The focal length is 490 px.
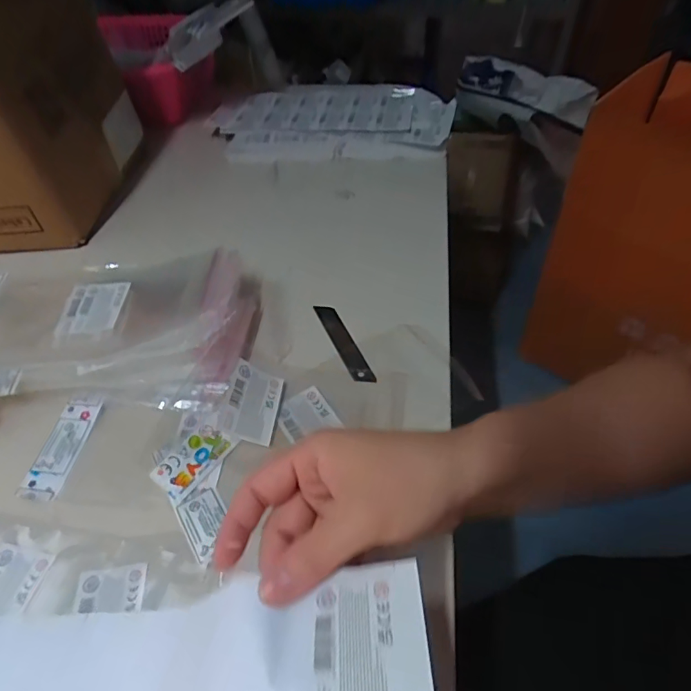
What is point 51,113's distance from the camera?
1.581 feet

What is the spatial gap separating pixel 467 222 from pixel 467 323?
0.352 meters

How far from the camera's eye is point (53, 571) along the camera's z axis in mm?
298

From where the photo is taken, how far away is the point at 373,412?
366mm

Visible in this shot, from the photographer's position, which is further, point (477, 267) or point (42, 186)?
point (477, 267)

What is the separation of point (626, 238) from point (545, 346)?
0.366 m

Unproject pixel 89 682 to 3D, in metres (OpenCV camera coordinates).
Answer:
(-0.134, 0.177, 0.255)

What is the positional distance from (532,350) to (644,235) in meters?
0.417

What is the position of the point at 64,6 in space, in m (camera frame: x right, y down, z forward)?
(-0.287, -0.346, 0.496)

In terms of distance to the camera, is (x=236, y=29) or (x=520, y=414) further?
(x=236, y=29)

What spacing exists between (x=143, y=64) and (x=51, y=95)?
21.5cm

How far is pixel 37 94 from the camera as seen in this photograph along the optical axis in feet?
1.517

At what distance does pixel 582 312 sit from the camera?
4.446ft

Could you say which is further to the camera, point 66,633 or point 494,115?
point 494,115

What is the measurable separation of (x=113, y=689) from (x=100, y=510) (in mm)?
111

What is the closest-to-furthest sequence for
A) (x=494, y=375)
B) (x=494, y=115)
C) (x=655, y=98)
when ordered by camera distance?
(x=655, y=98) → (x=494, y=115) → (x=494, y=375)

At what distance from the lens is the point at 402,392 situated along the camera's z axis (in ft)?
1.242

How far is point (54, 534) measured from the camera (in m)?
0.314

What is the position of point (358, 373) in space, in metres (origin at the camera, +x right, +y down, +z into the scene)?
(0.010, 0.023, 0.393)

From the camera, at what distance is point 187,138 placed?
0.699 meters

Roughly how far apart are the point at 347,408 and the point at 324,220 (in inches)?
13.54

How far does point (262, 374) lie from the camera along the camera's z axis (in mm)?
381

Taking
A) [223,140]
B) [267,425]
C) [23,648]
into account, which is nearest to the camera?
[23,648]
